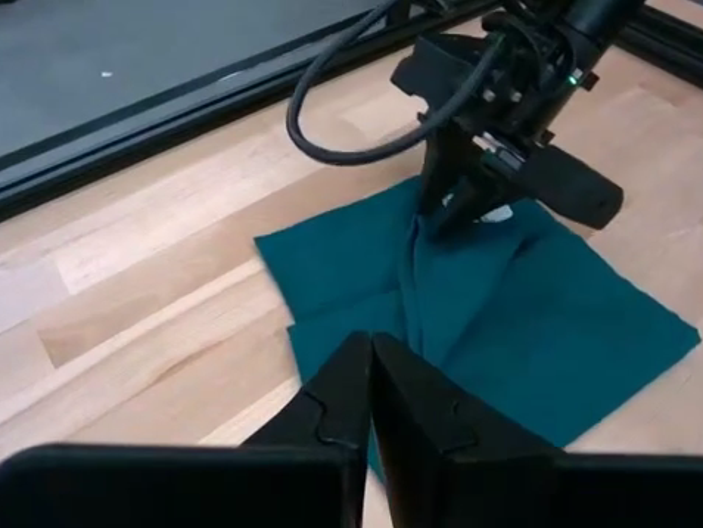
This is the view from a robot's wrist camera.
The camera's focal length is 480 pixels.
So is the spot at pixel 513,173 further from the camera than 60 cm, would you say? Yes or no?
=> no
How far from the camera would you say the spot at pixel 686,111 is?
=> 51.6 cm
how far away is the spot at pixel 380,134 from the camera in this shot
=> 45.4 cm
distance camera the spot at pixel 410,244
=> 37.7 cm
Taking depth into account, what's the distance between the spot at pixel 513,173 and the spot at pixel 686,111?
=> 35.9 cm
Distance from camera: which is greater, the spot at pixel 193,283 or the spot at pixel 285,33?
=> the spot at pixel 285,33
